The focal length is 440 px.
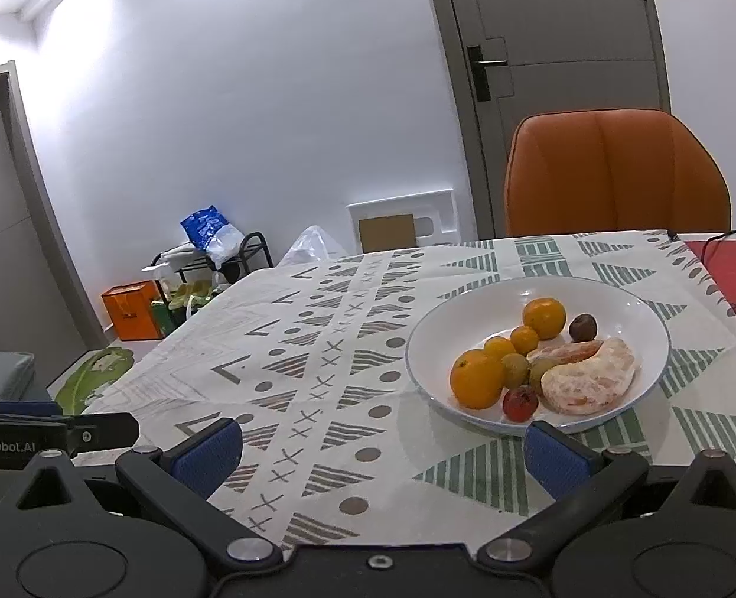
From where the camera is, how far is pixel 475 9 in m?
1.410

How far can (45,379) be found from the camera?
2179mm

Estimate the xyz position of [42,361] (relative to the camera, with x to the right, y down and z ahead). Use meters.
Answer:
(-2.034, 0.362, 2.176)

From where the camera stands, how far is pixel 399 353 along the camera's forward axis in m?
0.408

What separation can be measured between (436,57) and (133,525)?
1.817 m

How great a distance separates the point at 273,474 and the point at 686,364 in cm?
33.6

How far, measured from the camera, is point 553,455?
0.107 meters

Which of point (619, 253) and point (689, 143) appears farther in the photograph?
point (689, 143)

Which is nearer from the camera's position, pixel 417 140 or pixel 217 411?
pixel 217 411

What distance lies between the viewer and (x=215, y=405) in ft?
1.321

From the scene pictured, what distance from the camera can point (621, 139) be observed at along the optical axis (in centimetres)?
73.4

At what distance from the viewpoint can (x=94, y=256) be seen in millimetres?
2507

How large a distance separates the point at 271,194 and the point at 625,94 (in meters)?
1.619

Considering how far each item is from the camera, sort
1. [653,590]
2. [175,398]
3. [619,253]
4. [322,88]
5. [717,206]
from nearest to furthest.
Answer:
[653,590] → [175,398] → [619,253] → [717,206] → [322,88]

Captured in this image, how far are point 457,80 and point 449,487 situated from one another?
166.3 cm

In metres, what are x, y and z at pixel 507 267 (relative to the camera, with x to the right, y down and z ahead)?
(0.165, -0.038, 0.507)

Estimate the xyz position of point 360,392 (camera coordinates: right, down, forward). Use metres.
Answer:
(-0.007, 0.079, 0.372)

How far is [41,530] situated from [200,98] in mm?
2214

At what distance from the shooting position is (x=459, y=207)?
5.888 ft

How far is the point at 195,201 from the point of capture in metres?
2.132

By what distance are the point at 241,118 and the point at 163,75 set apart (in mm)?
536

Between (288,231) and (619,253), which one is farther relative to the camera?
(288,231)

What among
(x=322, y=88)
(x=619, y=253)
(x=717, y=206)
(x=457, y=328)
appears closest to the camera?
(x=457, y=328)
